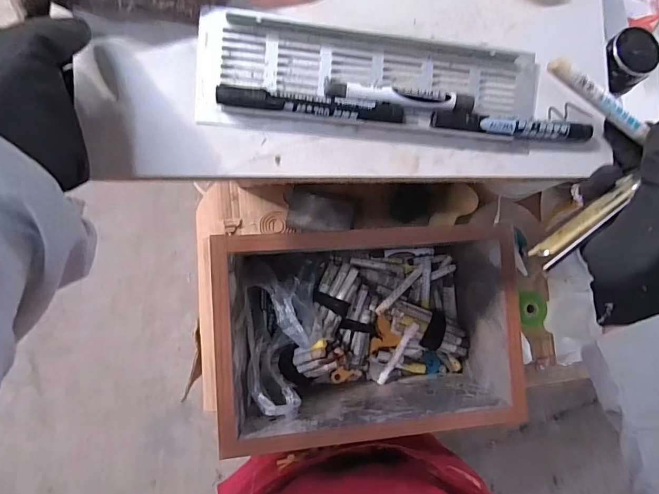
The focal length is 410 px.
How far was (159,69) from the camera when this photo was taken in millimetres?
294

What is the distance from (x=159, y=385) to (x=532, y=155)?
1.206 meters

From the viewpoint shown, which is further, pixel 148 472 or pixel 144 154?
pixel 148 472

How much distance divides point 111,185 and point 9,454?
0.757 meters

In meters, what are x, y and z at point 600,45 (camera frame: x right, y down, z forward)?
(0.224, -0.166, 0.316)

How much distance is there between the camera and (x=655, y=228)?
25.3cm

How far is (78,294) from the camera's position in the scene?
1198 millimetres

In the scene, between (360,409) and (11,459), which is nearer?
(360,409)

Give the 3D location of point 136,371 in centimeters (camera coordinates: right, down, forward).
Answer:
(-54.1, 35.4, 121.4)

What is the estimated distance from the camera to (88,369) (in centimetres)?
119.2

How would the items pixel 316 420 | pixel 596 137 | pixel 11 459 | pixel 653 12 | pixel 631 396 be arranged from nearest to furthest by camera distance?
pixel 631 396 → pixel 596 137 → pixel 316 420 → pixel 653 12 → pixel 11 459

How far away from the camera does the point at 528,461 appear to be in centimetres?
127.9

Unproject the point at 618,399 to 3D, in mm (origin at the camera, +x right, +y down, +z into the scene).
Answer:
(200, 106, 264)

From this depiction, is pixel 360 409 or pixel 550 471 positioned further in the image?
pixel 550 471

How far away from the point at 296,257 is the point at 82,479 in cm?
105.5

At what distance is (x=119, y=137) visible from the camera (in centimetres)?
28.8

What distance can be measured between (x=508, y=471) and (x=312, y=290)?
110.8cm

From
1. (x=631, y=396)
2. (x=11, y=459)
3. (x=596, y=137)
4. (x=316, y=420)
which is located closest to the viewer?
(x=631, y=396)

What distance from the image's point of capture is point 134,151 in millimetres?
288

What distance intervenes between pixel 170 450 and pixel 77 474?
246mm

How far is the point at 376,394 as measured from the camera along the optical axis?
0.552 m

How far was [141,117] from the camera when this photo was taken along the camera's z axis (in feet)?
0.954
